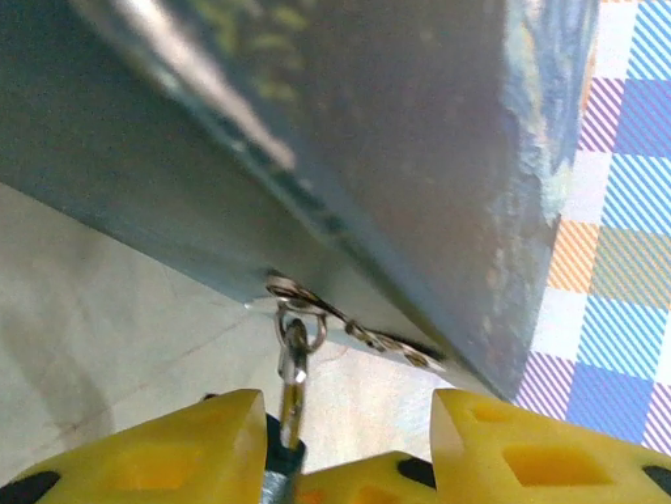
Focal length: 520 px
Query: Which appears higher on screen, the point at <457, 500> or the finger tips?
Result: the finger tips
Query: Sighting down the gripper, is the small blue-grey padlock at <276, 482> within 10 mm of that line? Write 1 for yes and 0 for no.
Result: 0
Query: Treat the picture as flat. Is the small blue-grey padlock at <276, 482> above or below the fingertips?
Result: below
